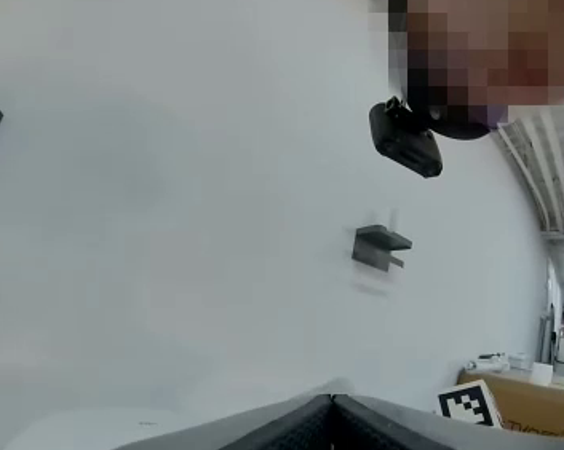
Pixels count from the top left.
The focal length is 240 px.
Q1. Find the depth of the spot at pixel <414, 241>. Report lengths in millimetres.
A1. That's 925 millimetres.

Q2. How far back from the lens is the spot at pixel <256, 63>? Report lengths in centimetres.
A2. Close to 76 centimetres.

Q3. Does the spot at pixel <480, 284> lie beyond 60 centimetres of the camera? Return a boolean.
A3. True

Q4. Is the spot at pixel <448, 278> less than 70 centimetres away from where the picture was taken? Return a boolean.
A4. False

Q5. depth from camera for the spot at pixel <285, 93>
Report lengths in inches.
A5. Somewhere near 31 inches.

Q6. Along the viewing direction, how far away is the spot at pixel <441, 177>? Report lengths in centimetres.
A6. 114 centimetres.

